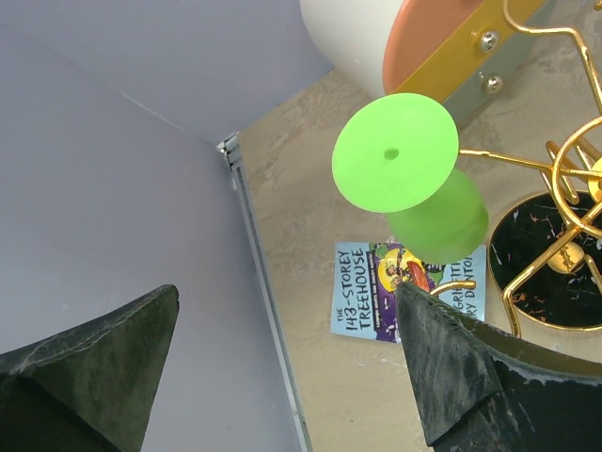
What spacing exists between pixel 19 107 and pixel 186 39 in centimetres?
24.2

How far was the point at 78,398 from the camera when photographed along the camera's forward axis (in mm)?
82

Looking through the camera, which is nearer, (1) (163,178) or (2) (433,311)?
(2) (433,311)

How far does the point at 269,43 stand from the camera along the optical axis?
0.583 m

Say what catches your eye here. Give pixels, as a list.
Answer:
- green glass (395, 152)

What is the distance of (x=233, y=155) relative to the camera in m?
0.744

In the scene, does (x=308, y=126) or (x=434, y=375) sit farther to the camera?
(x=308, y=126)

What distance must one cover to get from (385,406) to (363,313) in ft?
0.403

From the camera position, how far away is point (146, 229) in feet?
1.650

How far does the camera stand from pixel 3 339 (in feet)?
1.007

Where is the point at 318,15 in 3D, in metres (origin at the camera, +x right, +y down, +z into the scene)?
(0.014, -0.241, 0.411)

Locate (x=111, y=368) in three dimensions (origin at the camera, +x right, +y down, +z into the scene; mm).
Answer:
(-51, 37, 96)

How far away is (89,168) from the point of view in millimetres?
466

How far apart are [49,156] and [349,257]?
15.60 inches

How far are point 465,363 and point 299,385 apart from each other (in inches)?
19.92

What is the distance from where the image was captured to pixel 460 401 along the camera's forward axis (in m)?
0.089

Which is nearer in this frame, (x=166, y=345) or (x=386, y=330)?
(x=166, y=345)

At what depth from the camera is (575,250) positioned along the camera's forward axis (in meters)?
0.395
